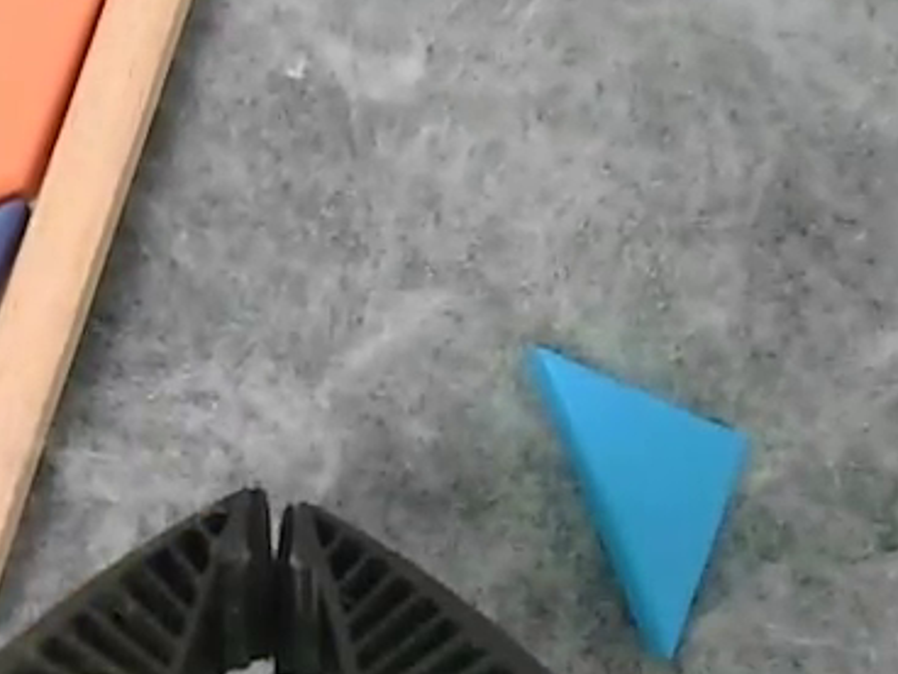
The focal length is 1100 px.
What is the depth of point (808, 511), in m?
0.17
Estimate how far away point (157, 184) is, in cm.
16.0
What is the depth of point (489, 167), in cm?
16.7
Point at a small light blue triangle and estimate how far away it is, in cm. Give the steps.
Location: (647, 482)
Edge pixels: (586, 509), (746, 442)
Size in pixels = √((746 - 586)² + (509 - 442)²) = 173 px
Physical size ≈ 2.5 cm
Depth = focal length · physical size / size in pixels = 1100 · 2.5 / 173 = 15.9 cm
